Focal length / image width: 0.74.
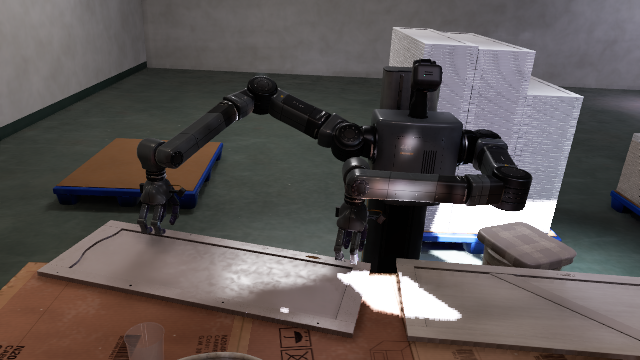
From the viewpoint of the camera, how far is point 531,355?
114.2cm

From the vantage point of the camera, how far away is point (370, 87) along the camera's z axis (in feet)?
26.547

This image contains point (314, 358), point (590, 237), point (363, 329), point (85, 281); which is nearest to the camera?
point (314, 358)

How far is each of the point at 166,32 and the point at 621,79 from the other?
8549mm

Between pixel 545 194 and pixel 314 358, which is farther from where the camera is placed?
pixel 545 194

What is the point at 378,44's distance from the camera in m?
8.760

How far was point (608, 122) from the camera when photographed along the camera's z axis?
6.583 m

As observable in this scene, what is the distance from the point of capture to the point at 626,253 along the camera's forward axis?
3.171 meters

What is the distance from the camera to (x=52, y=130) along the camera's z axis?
5036mm

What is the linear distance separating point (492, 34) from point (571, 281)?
27.013 feet

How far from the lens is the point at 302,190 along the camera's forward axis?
3.883m

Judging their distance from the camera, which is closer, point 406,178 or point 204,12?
point 406,178

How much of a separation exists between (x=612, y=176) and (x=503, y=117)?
2515mm

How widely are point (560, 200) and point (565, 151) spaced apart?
126.7 centimetres

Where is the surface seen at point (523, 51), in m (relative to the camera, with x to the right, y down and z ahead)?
(1.117, -0.705, 2.621)

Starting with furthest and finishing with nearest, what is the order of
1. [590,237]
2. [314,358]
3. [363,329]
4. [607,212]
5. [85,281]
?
1. [607,212]
2. [590,237]
3. [85,281]
4. [363,329]
5. [314,358]

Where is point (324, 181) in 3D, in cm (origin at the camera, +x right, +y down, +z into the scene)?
(3.8, 1.3, 408.6)

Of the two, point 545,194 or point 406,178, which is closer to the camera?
point 406,178

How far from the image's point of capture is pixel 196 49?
8735 mm

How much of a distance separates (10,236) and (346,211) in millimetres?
2612

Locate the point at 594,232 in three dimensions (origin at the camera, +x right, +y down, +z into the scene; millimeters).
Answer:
(1975, 378, 3436)

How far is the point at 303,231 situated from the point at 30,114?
3.720 m

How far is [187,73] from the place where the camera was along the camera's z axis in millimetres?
8472
